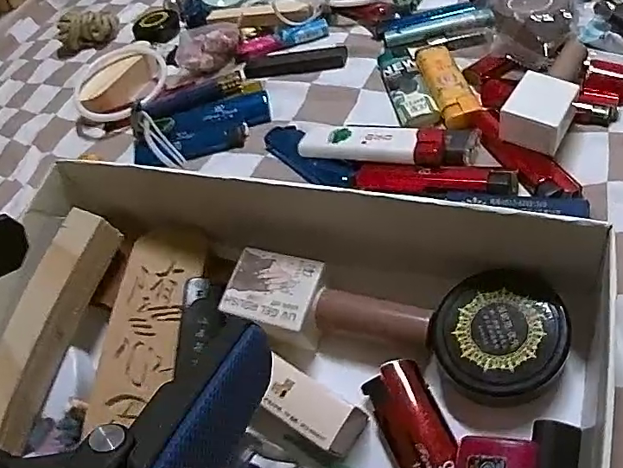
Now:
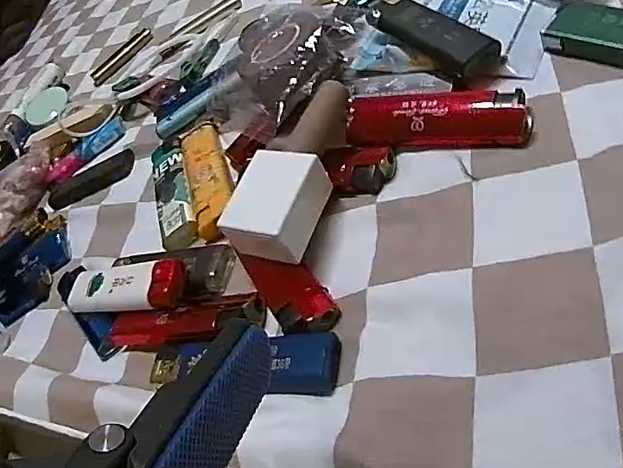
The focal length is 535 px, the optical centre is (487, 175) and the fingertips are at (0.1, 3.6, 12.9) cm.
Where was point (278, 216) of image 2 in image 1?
[558, 117]
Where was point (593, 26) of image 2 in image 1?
out of view
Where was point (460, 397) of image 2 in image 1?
out of view
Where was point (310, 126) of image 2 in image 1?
[565, 67]
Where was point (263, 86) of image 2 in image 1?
[527, 28]
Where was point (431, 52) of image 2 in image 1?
out of view
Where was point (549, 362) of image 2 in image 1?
out of view
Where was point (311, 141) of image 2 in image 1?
[567, 77]
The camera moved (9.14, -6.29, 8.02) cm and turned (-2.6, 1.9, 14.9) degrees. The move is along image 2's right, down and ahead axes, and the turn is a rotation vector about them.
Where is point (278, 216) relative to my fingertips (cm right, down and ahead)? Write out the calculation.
Match in image 1: (558, 117)
Lens distortion: small
Without the rotation = (558, 117) rotated by (2.6, -1.9, -14.9) degrees = (520, 79)
Parallax in x = 520 - 278 = 242 px
Pixels from centre = 520 - 487 = 33 px
Depth = (focal length · move right - pixels from centre · move ahead) / parallax = (535 · 9.14 - 33 · 8.02) / 242 = (4889.9 - 264.66) / 242 = 4625.24 / 242 = 19.1 cm
Right of the camera ≈ -7.9 cm
Down from the camera ≈ 1.6 cm
From the fingertips = (right, down, depth) - fingertips = (-7.9, 1.6, 19.1) - (0.1, 3.6, 12.9) = (-8.0, -2.0, 6.2) cm
If I closed now, would that point be between the fingertips? no
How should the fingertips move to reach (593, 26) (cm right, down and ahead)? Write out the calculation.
Match in image 1: out of view, so can't triangulate
Estimated depth ≈ 22.5 cm
Right of the camera ≈ 4.6 cm
Down from the camera ≈ -6.5 cm
From the fingertips = (right, down, depth) - fingertips = (4.6, -6.5, 22.5) - (0.1, 3.6, 12.9) = (4.5, -10.1, 9.6) cm
If I closed now, would that point be between the fingertips? no
